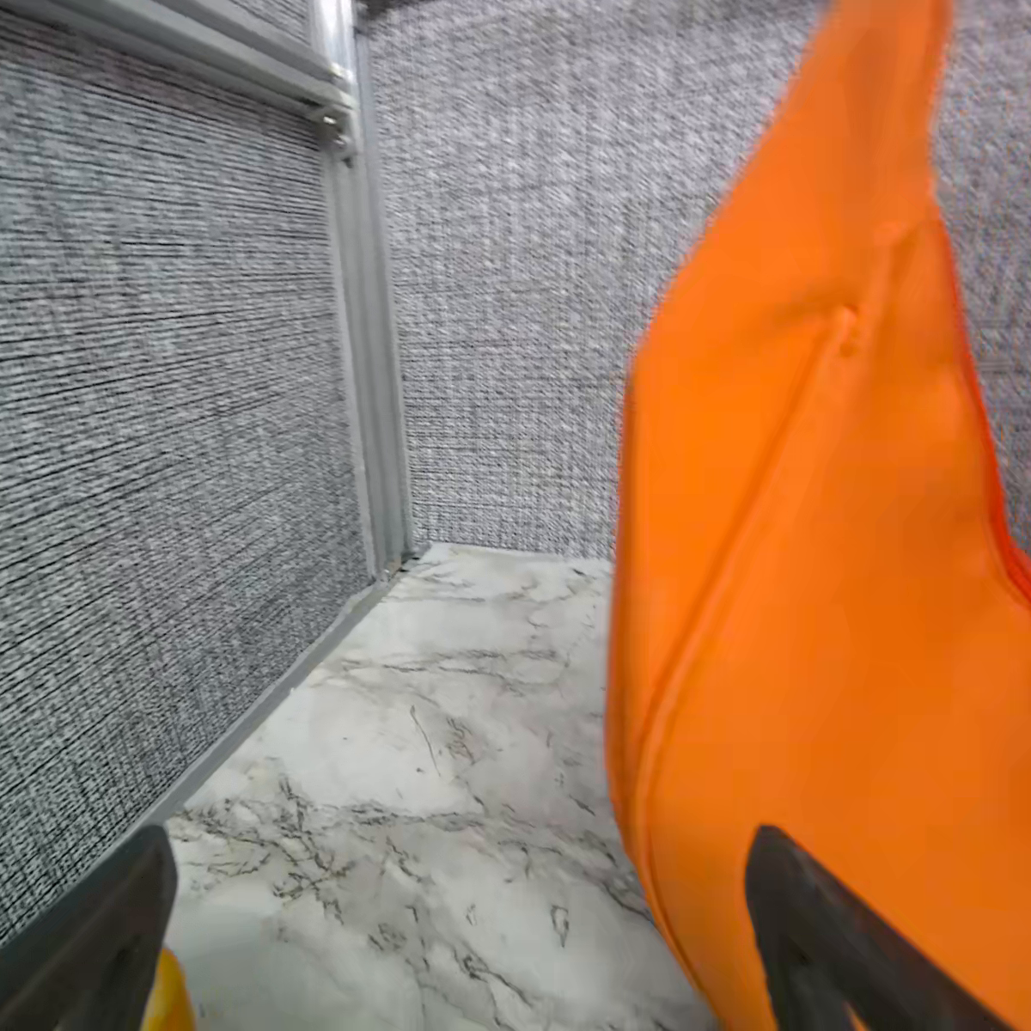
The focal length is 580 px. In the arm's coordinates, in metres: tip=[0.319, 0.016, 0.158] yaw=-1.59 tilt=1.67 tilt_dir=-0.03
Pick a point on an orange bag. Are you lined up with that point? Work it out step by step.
Orange bag: pixel (857, 625)
Where the gripper would land if lowered vertically: below the picture
Offset right in the picture ≈ 0.094 m
Offset up in the picture ≈ 0.044 m
Picture right, in the arm's axes = (cos(yaw), sin(yaw)) = (cos(-1.59), sin(-1.59)) = (-0.019, -1.000)
Picture up, in the arm's axes = (-sin(yaw), cos(yaw)) = (1.000, -0.019)
Move = offset right × picture right + offset up × picture up = 0.094 × (-0.019, -1.000) + 0.044 × (1.000, -0.019) = (0.042, -0.095) m
New position = tip + move = (0.319, 0.016) + (0.042, -0.095) = (0.361, -0.079) m
Length of the move = √(0.042² + (-0.095)²) = 0.104 m
Lined up (within 0.02 m)? 0.104 ≥ 0.02, so no
